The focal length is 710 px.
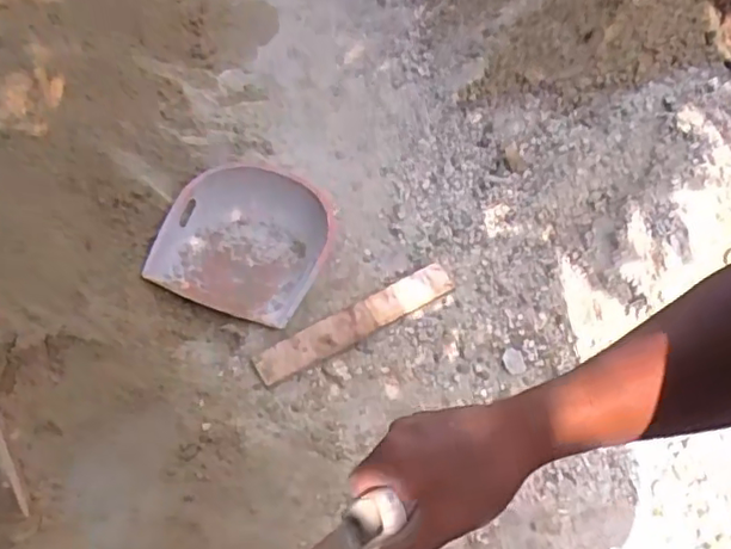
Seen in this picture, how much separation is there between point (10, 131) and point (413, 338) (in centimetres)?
106.4

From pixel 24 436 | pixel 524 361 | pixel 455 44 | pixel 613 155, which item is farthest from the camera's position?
pixel 455 44

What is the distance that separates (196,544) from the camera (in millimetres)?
1381

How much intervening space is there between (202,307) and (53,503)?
542 millimetres

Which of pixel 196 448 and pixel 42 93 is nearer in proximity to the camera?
pixel 196 448

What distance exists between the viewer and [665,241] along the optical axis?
1.635m

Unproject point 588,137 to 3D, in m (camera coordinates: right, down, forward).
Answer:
(0.579, -0.356, 1.856)

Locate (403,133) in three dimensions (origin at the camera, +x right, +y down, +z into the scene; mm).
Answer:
(112, -422, 2126)

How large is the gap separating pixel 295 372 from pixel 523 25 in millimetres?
1298

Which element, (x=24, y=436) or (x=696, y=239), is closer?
(x=24, y=436)

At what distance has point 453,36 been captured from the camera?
7.616ft

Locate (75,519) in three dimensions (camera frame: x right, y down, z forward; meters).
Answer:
(-0.571, 0.484, 1.407)

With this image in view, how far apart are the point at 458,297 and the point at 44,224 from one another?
980 millimetres

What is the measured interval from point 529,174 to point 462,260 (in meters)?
0.313

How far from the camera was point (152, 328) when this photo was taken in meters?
1.676

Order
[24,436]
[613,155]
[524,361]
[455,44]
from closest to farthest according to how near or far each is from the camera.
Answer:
[24,436] → [524,361] → [613,155] → [455,44]

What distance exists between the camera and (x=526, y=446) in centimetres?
44.6

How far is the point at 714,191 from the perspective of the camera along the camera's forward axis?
1.655m

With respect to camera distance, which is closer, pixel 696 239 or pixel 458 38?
pixel 696 239

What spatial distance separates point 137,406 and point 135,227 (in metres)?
0.470

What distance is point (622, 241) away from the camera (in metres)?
1.668

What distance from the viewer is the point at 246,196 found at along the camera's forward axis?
1.863 meters

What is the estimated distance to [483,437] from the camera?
45.0 cm
